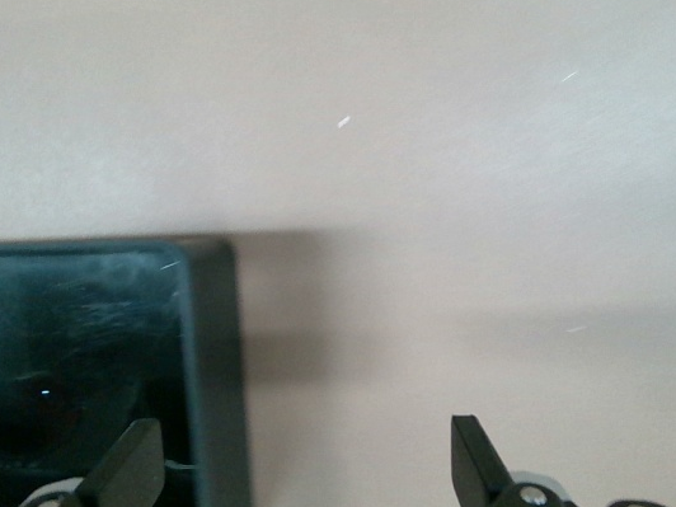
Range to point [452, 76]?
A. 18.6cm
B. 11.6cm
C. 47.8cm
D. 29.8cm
D
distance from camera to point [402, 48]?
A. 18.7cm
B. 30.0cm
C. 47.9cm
B
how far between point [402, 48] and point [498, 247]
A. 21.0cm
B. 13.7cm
B
